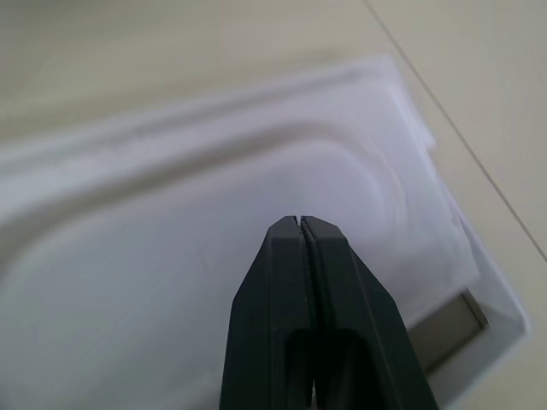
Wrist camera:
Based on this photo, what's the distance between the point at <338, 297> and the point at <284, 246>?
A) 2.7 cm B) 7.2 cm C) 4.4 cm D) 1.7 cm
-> D
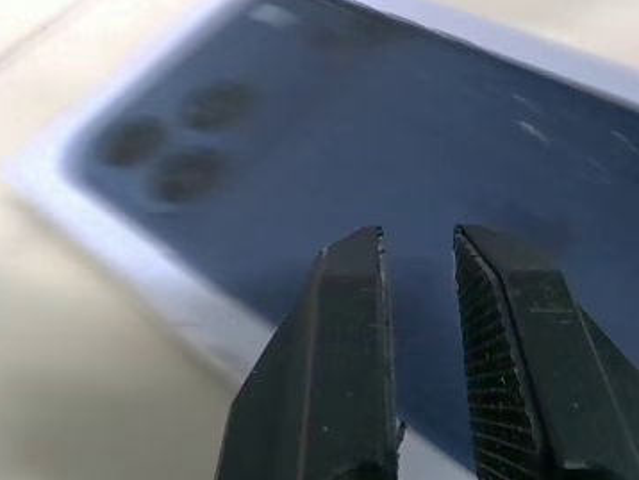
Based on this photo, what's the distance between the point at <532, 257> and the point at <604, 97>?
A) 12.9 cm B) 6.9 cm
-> B
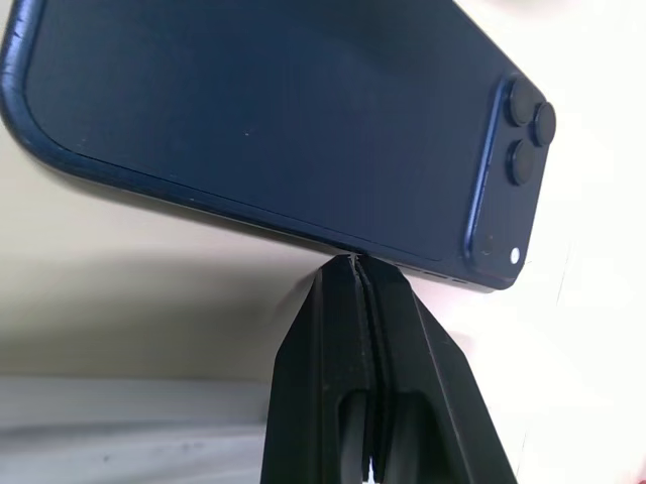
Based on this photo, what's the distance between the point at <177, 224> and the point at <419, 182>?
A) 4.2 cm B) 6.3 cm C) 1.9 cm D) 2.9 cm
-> B
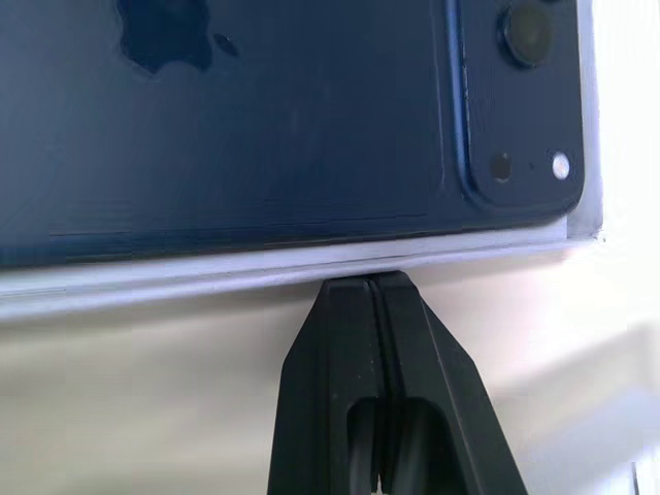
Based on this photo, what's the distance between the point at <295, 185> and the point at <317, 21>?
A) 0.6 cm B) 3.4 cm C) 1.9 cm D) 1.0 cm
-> B
